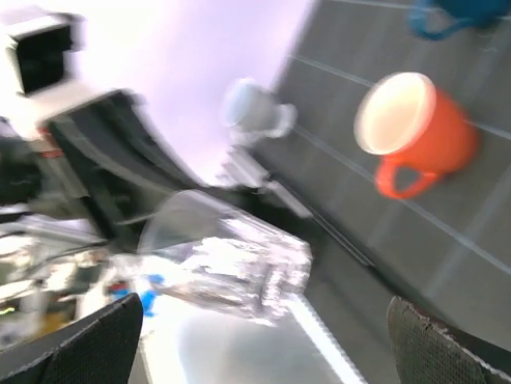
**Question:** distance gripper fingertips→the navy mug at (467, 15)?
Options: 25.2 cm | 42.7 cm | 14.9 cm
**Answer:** 42.7 cm

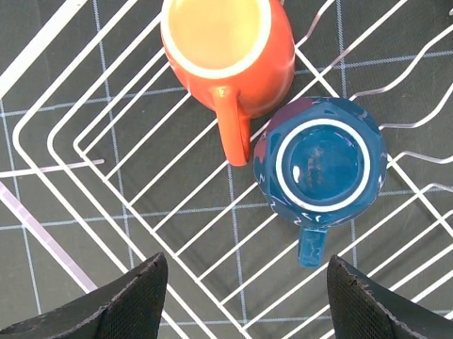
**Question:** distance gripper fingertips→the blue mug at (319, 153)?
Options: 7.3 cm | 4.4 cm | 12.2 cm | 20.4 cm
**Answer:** 7.3 cm

